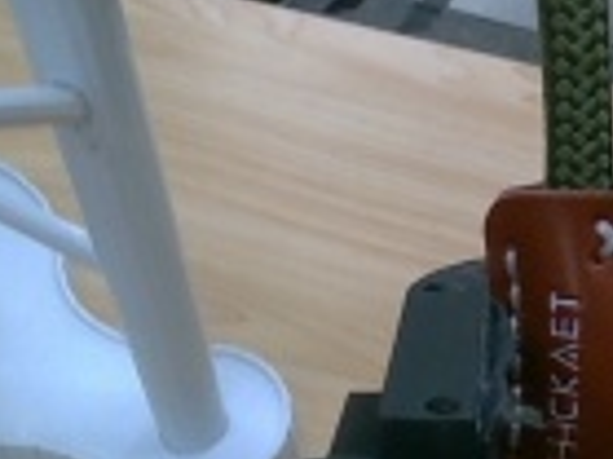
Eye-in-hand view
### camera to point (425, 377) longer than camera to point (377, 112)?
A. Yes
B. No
B. No

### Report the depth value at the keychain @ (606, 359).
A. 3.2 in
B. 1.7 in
A. 3.2 in

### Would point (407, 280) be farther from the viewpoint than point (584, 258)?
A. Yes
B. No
A. Yes

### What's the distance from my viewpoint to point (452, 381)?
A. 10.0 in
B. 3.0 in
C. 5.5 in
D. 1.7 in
B. 3.0 in

